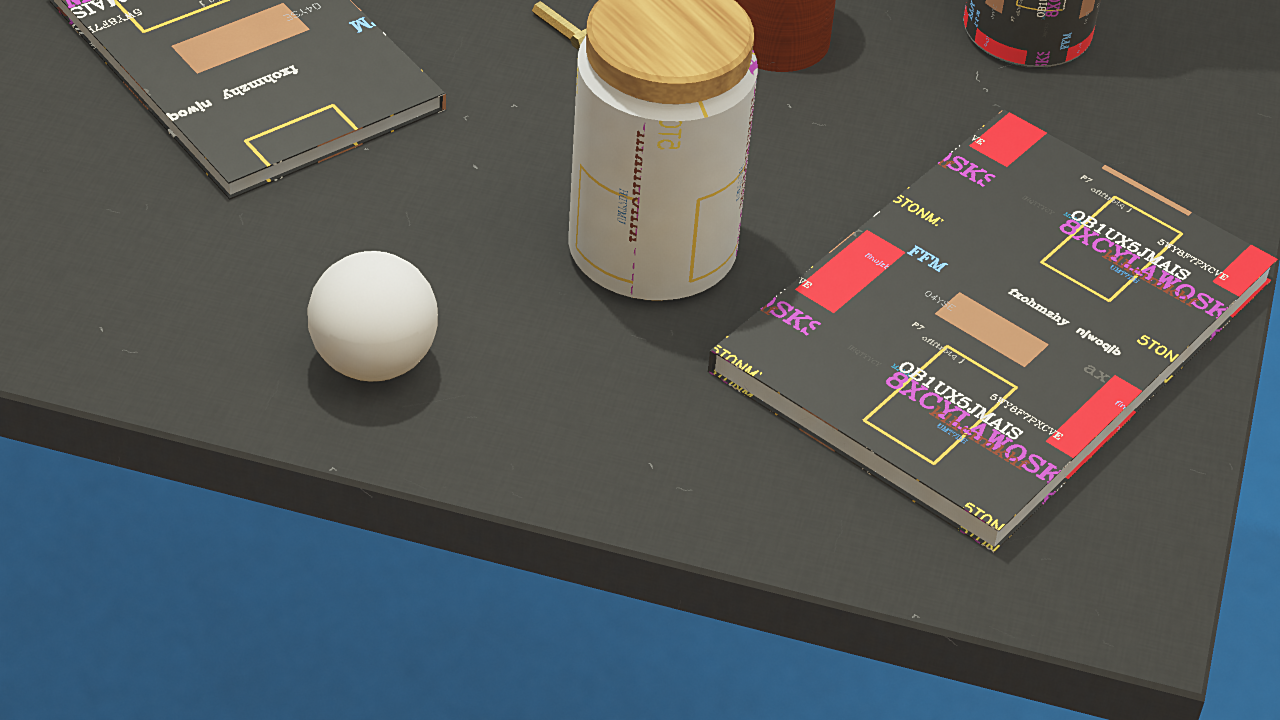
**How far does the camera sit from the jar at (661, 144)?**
3.8 ft

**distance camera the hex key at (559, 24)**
4.5 ft

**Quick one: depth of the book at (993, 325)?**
4.0 ft

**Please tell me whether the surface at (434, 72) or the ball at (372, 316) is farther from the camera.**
the surface at (434, 72)

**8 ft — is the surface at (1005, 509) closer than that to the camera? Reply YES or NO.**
YES

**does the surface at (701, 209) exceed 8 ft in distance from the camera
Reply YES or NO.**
NO

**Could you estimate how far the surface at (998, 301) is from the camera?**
4.0 ft

